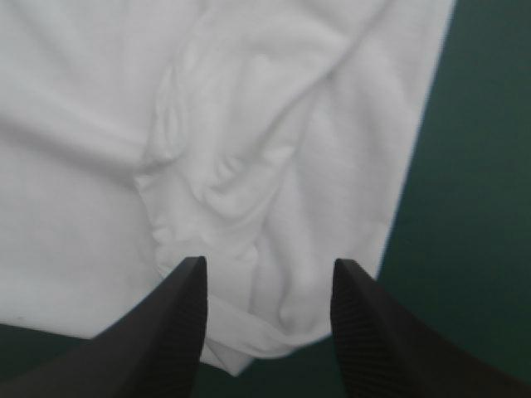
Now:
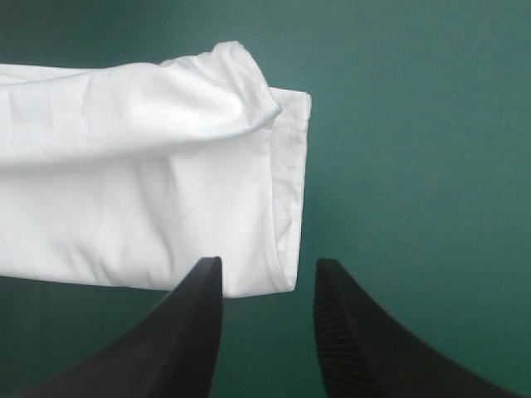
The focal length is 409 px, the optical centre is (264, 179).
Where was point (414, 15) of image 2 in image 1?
out of view
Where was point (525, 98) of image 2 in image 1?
out of view
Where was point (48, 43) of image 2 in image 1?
out of view
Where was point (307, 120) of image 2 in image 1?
out of view
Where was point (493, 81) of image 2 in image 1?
out of view
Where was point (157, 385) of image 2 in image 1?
on the gripper
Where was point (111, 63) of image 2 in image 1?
out of view
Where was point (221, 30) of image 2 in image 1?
out of view
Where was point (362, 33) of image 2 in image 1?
out of view
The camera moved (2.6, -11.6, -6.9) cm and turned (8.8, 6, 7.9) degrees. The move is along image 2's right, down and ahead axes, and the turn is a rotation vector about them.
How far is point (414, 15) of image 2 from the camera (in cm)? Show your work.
Match in image 1: out of view, so can't triangulate
Depth by eye ≈ 26.4 cm
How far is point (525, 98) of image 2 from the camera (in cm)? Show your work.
Match in image 1: out of view, so can't triangulate
Depth by eye ≈ 26.1 cm
